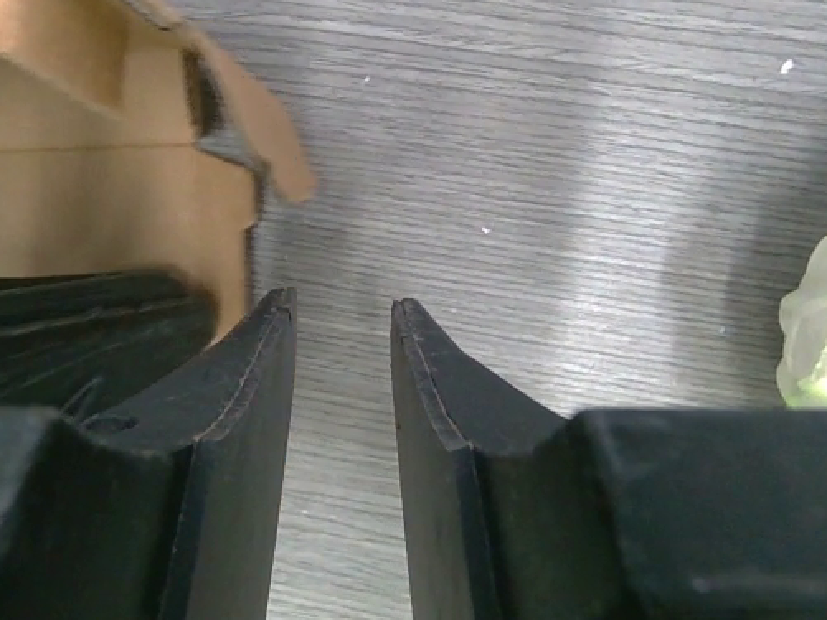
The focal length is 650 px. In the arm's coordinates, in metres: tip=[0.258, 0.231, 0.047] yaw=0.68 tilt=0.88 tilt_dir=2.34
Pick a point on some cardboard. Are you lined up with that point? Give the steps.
Cardboard: at (14, 106)
Spot straight below the gripper: (354, 298)
Error right in the picture ≈ -0.098 m
Error up in the picture ≈ 0.054 m
Picture right, in the arm's axes = (cos(yaw), sin(yaw)) = (cos(0.68), sin(0.68)) = (0.778, 0.629)
Picture up, in the arm's axes = (-sin(yaw), cos(yaw)) = (-0.629, 0.778)
Move = error right × picture right + error up × picture up = -0.098 × (0.778, 0.629) + 0.054 × (-0.629, 0.778) = (-0.110, -0.020) m
New position = tip + move = (0.258, 0.231) + (-0.110, -0.020) = (0.148, 0.211) m
Length of the move = √((-0.110)² + (-0.020)²) = 0.112 m
Lined up (within 0.02 m)? 0.112 ≥ 0.02, so no
